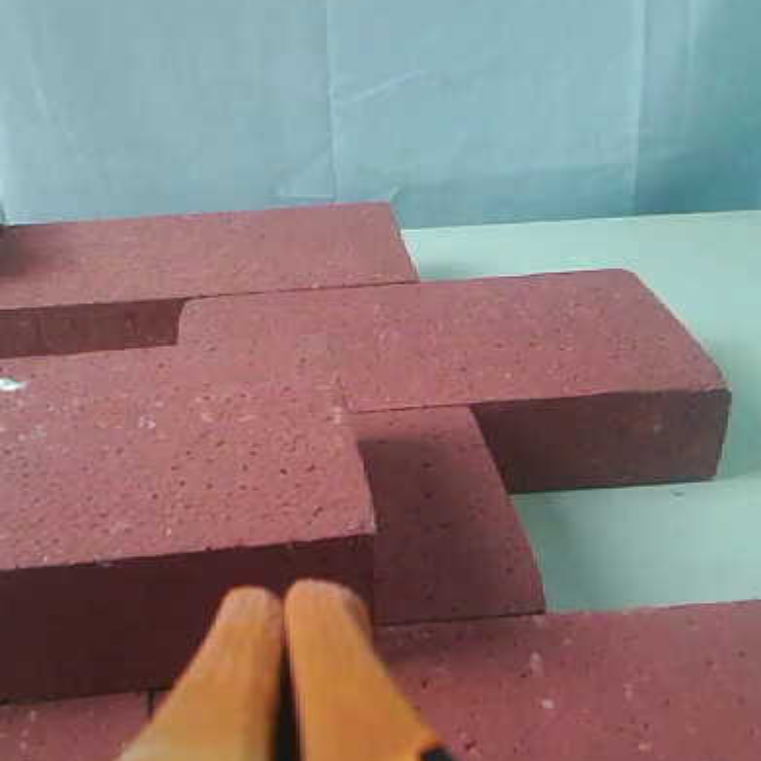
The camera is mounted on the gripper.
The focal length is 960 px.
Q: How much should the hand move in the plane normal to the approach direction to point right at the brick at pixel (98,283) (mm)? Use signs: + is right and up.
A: [-99, -48]
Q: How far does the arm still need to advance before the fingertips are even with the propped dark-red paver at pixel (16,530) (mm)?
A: 134
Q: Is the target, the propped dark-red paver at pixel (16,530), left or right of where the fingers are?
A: left
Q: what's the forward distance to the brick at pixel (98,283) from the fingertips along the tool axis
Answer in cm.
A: 40.5
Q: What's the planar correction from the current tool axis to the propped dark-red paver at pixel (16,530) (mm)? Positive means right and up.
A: [-74, -53]
